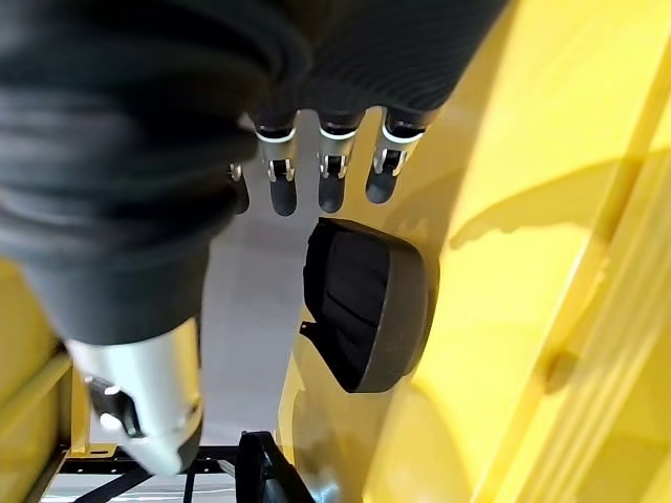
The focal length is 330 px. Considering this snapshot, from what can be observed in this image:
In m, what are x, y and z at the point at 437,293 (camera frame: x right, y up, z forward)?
(0.091, -0.021, 0.256)

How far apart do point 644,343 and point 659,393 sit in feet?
0.102

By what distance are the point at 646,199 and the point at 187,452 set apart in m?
0.204

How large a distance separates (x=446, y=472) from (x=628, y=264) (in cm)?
16.4

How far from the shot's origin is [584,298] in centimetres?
16.0

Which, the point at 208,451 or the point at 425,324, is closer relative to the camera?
the point at 425,324

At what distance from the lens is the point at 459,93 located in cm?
26.1

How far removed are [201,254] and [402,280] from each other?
196 millimetres

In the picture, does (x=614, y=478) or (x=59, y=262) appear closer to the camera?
(x=59, y=262)

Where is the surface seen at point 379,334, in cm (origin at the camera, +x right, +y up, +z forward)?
(4.4, -5.0, 24.4)

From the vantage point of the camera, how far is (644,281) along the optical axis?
0.152 m

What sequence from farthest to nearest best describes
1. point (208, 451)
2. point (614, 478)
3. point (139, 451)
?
point (208, 451), point (614, 478), point (139, 451)

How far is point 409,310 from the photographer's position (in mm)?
245

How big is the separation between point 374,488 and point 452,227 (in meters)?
0.244

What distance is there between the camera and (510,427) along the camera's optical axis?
0.180 m

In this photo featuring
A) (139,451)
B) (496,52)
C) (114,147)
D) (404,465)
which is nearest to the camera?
(114,147)

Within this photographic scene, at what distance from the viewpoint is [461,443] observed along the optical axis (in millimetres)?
211

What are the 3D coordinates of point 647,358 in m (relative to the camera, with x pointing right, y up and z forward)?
(0.160, -0.045, 0.160)

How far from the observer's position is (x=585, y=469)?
172 millimetres

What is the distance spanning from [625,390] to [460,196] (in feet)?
0.488

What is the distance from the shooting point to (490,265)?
211 millimetres

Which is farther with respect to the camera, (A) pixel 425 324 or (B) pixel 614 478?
(A) pixel 425 324

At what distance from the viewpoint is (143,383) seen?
0.233 ft
